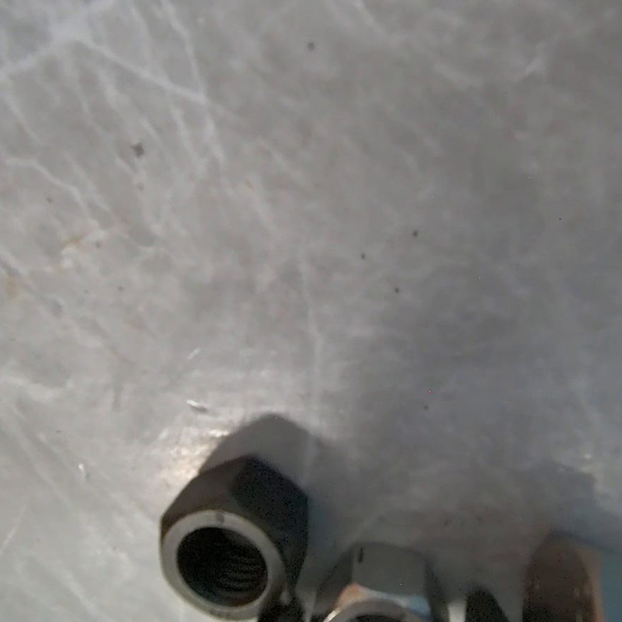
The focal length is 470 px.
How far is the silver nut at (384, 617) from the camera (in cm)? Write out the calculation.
Actual size ≈ 2.5 cm
Edges: (312, 617), (447, 617)
Size in pixels = 447 - 312 = 135 px
Distance = focal length · actual size / size in pixels = 470 · 2.5 / 135 = 8.7 cm
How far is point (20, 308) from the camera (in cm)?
8.6
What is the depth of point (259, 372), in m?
0.085
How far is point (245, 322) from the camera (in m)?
0.082
